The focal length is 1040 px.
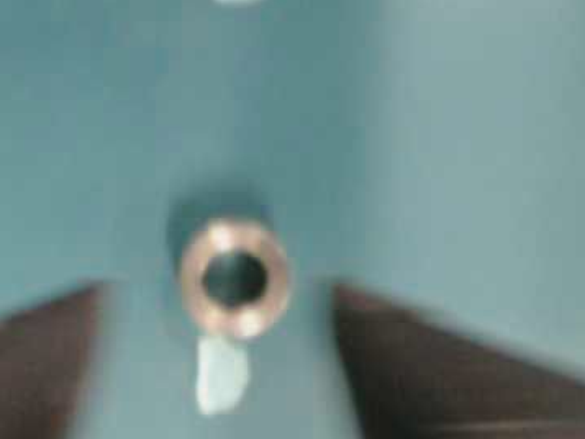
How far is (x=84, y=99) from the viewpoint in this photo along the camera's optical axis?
0.706 feet

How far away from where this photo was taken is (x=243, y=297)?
0.718ft

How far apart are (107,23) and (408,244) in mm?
78

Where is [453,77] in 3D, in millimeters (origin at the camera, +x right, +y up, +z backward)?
(33, 30, -221)

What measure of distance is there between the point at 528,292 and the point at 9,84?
0.118 meters

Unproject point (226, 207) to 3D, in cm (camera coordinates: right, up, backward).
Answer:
(-1.4, 0.3, -21.9)

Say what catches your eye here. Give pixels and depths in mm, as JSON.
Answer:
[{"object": "washer", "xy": [236, 276], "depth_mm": 218}]

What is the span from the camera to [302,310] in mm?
222

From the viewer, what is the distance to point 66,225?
217 mm

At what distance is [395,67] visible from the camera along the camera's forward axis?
0.719 ft

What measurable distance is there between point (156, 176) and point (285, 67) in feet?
0.115

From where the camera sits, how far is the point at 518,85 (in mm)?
222

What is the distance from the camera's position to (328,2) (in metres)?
0.218

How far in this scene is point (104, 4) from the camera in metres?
0.214

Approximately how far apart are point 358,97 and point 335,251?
0.033 meters
